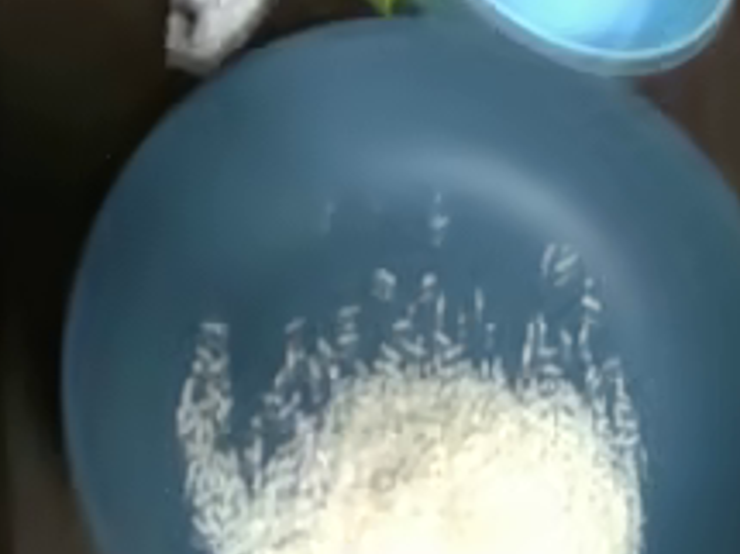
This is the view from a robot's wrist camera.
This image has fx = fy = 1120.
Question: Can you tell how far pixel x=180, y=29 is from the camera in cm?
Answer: About 33.8 cm from the camera.

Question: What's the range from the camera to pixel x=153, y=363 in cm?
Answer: Roughly 31.0 cm from the viewpoint.

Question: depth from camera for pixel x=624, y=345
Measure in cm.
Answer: It's about 35.4 cm away.

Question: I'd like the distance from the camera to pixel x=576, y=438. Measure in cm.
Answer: The depth is 33.9 cm.

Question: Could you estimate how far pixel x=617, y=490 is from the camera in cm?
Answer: It's roughly 33.7 cm from the lens.

